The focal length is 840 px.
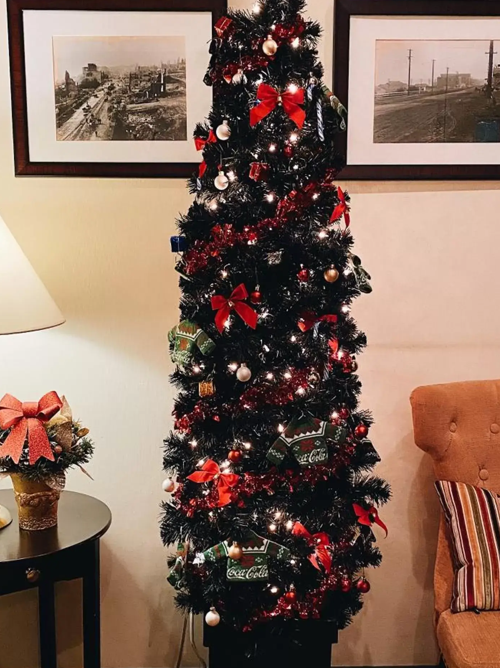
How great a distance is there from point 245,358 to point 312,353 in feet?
0.51

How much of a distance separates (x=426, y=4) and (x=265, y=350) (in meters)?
1.12

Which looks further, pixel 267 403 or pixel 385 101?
pixel 385 101

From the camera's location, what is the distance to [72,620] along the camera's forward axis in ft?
8.40

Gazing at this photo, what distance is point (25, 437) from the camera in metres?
2.11

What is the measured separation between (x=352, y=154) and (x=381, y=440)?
85cm

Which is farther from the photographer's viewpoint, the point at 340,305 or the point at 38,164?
the point at 38,164

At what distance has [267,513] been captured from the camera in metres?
2.00

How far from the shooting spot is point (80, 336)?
2.47m

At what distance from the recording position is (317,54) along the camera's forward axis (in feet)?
7.14

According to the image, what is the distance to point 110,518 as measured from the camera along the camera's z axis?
2.26 m

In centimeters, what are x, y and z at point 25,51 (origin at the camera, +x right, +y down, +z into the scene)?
(-62, -78, 235)

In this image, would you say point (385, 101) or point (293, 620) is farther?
point (385, 101)

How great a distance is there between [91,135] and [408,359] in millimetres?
1128

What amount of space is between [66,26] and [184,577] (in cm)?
151

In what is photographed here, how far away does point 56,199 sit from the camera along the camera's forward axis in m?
2.42

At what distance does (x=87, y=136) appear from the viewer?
7.86ft

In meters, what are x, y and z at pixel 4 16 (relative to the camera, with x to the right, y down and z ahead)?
(-0.68, -0.87, 2.36)

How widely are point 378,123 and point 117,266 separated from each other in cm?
86

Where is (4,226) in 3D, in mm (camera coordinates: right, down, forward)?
(-629, -274, 2165)

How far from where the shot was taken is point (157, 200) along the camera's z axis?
242 cm
